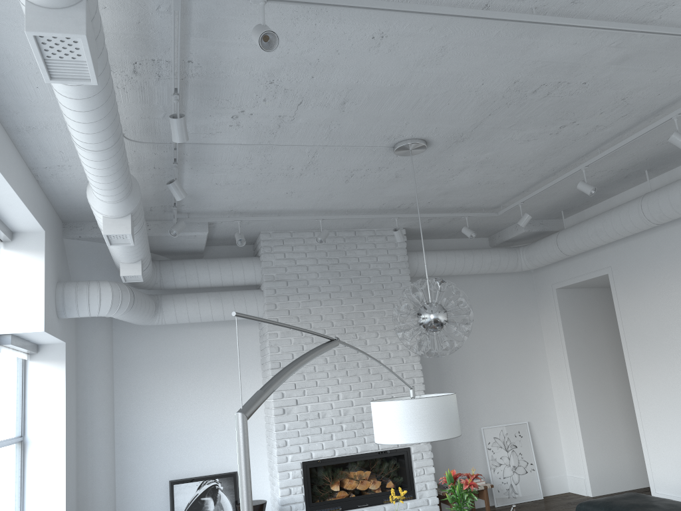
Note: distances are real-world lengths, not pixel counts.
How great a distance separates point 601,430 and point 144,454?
5221 millimetres

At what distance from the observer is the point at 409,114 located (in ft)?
12.6

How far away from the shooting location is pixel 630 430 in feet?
23.5

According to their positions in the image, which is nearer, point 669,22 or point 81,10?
point 81,10

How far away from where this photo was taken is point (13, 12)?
2.48m

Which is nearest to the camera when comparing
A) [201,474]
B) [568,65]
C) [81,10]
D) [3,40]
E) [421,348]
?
[81,10]

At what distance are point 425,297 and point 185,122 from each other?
1948 millimetres

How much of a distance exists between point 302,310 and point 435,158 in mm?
2351

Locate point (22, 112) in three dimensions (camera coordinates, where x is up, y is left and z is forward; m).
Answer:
(0.80, 1.79, 3.32)

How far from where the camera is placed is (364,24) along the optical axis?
2816 mm

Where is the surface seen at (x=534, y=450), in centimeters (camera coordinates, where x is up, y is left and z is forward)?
(-238, -236, 719)

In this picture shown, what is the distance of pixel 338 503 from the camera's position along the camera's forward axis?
586 cm

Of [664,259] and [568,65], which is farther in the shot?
[664,259]

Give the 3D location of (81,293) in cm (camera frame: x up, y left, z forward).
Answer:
(-32, 216, 491)

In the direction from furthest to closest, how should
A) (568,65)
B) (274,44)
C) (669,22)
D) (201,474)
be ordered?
(201,474), (568,65), (669,22), (274,44)

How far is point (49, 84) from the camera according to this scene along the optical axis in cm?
305

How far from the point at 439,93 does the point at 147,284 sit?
12.1 ft

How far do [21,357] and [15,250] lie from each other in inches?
40.2

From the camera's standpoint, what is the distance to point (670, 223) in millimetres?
5611

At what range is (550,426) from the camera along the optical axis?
732 cm

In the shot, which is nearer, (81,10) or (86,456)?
(81,10)

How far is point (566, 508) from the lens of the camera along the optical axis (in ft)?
21.0

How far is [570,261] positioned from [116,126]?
580 cm
